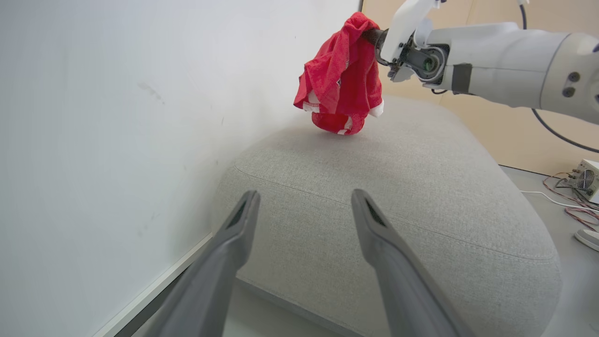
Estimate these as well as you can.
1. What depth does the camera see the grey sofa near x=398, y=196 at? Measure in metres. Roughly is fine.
The camera is 0.33 metres from the grey sofa near x=398, y=196.
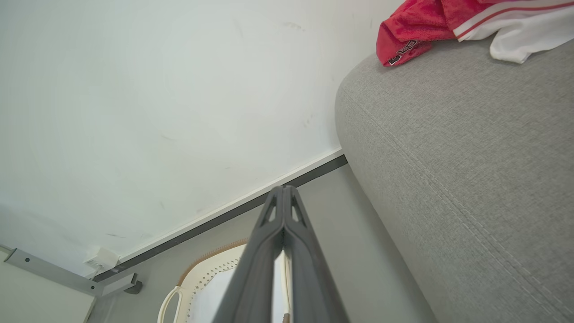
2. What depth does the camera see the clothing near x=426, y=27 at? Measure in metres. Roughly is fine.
The camera is 0.26 metres from the clothing near x=426, y=27.
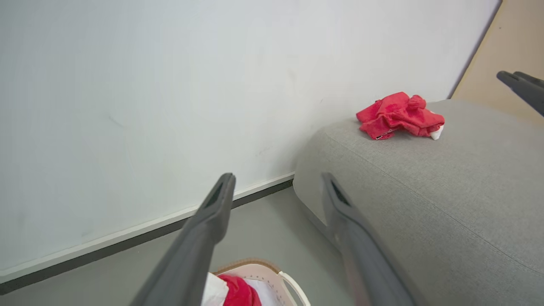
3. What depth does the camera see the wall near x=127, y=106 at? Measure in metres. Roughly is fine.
The camera is 0.40 metres from the wall near x=127, y=106.
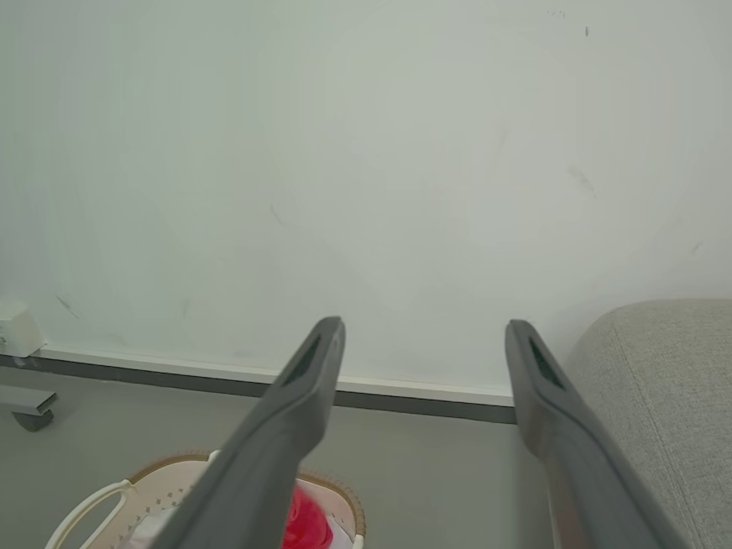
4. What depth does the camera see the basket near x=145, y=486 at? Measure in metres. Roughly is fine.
The camera is 0.51 metres from the basket near x=145, y=486.
